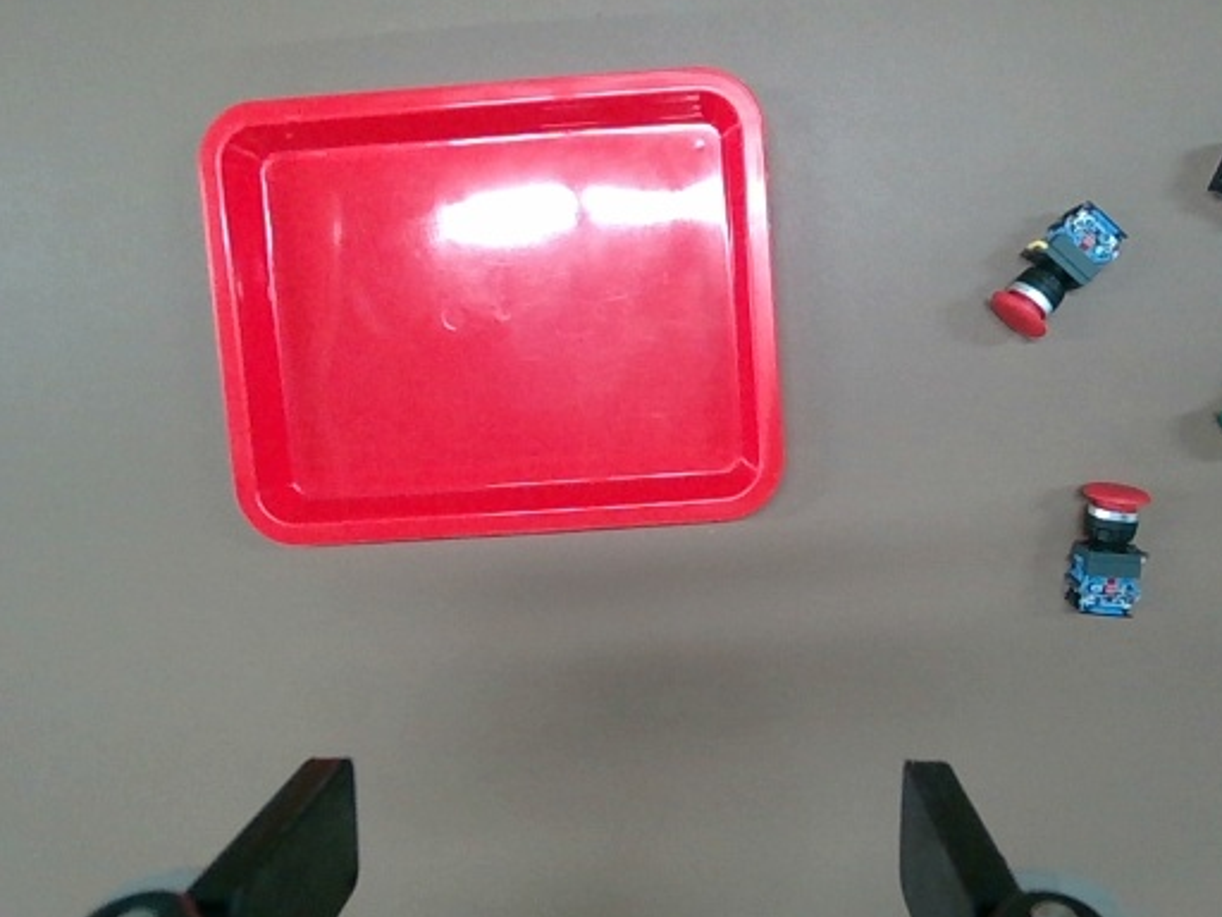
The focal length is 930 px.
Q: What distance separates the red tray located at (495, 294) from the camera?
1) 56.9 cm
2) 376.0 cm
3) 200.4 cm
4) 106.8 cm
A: 1
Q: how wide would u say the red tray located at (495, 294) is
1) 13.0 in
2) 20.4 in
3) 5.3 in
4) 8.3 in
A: 1
